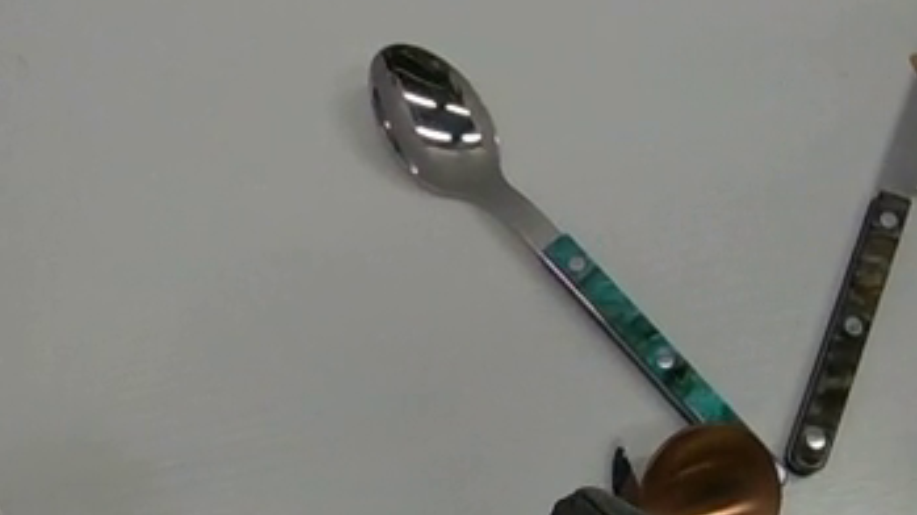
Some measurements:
Would the teal handle at <639, 337> be cut away before the middle if you cropped the photo bit by bit from its right side?
Options: no | yes
yes
If the photo is trimmed a little at a time from the top, which of the steel knife at <897, 216> or the teal handle at <639, 337> gets cut off first?
Options: the steel knife | the teal handle
the steel knife
Split the photo with one vertical cut so the copper spoon at <710, 484> and the steel knife at <897, 216> land in different parts: is the copper spoon at <710, 484> in the right or left part?
Options: right | left
left
If the gripper's shell got scuffed by the steel knife at <897, 216>, which side, left or right in the camera's view, would the scuff least likely be on?
Options: left | right
left
Which half of the picture would contain the teal handle at <639, 337>, right or left, after a flip that keeps the left and right edges where they are?
Options: left | right
right
For a person standing where the camera is and facing the same way, which hand, right or left, is farther from the copper spoon at <710, 484>?
Options: right | left
left
